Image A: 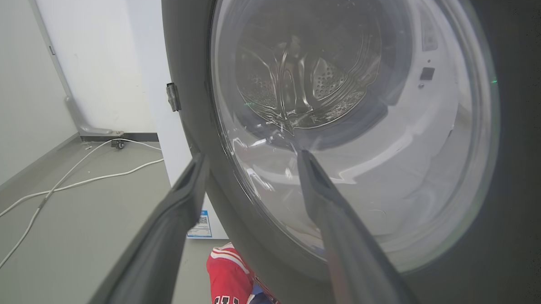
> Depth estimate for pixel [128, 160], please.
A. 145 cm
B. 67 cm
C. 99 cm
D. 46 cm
C
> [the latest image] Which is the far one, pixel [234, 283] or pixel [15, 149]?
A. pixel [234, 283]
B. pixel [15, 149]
B
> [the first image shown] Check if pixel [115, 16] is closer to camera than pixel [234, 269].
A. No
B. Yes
A
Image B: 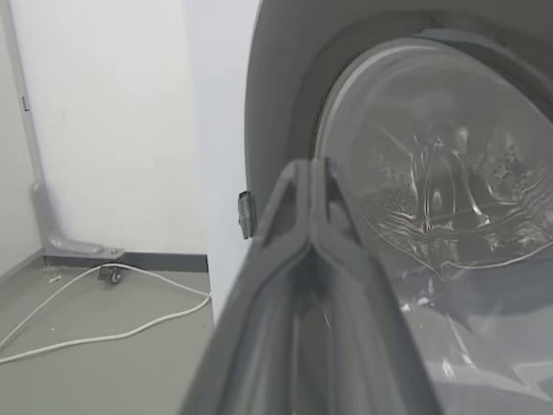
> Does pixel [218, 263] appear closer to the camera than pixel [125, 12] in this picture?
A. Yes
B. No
A
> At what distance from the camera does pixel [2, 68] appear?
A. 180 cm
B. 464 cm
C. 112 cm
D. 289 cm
C
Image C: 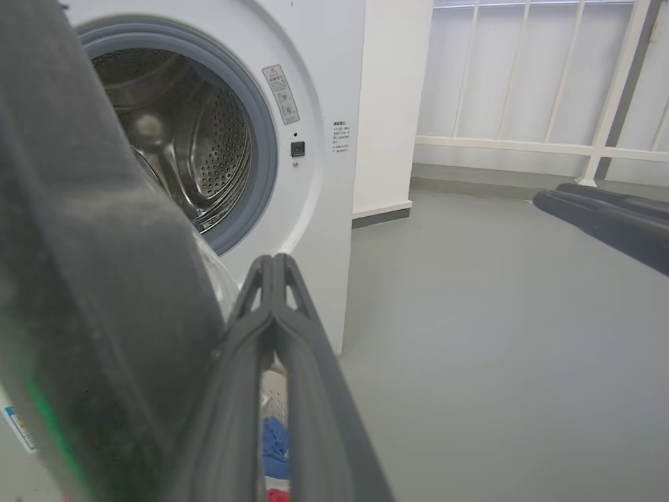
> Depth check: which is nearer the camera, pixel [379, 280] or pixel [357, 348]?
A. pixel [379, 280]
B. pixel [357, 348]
B
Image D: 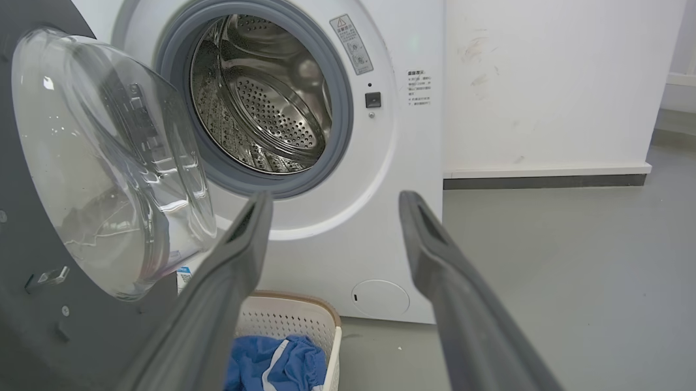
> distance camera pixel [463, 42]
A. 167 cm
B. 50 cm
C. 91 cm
C
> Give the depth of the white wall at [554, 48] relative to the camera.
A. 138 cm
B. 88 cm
B
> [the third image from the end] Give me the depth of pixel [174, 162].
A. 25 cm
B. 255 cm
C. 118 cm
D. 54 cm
C
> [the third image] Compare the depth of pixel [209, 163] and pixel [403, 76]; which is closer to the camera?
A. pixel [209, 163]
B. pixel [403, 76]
A
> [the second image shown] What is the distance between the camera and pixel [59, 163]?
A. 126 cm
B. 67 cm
A
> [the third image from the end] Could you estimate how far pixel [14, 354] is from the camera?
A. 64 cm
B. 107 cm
B
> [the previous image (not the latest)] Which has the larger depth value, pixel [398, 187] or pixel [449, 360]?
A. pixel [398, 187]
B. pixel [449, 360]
A
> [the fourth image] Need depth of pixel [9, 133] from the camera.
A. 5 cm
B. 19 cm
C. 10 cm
B
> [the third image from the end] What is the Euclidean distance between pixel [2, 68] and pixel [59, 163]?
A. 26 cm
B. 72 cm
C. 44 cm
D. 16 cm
A
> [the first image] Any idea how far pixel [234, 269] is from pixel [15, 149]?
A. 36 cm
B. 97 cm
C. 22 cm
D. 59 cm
B
